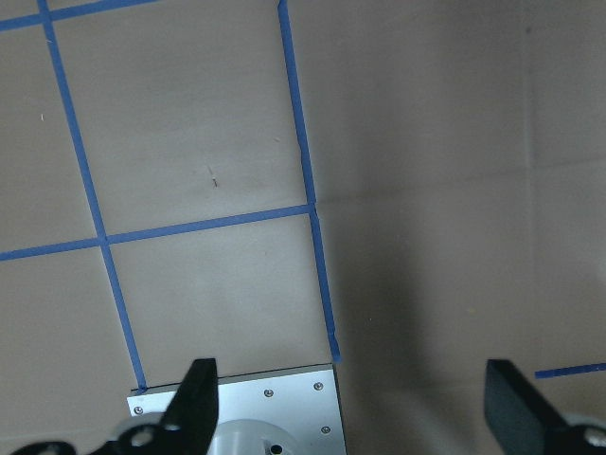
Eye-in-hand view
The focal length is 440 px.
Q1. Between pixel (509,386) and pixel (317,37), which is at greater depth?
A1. Pixel (317,37)

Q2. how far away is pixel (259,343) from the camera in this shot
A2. 52.3 cm

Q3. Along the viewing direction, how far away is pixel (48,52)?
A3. 45.2 cm

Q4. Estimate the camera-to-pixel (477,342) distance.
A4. 51.9 cm

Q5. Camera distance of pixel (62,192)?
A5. 48.5 cm

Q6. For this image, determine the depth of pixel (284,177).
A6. 48.0 cm

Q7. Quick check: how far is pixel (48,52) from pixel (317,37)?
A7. 27.7 cm

